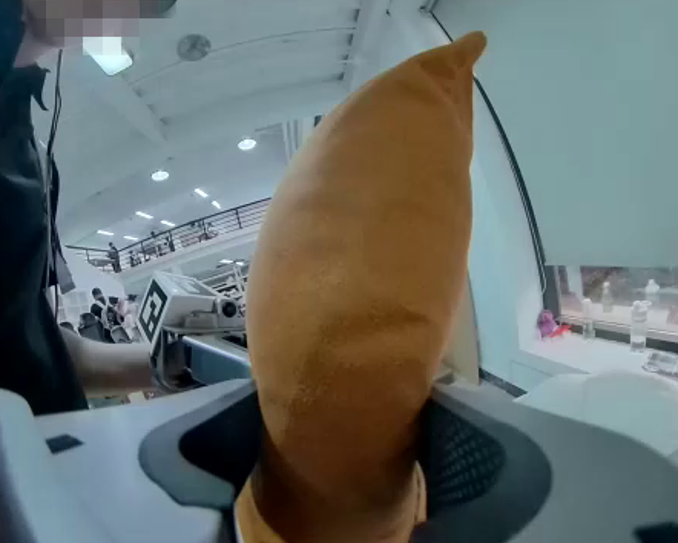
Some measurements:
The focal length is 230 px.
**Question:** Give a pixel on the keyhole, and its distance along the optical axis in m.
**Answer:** I don't see the keyhole anywhere in the frame.

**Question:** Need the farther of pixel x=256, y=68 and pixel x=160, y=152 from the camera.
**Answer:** Pixel x=160, y=152

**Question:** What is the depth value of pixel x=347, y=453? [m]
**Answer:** 0.08 m

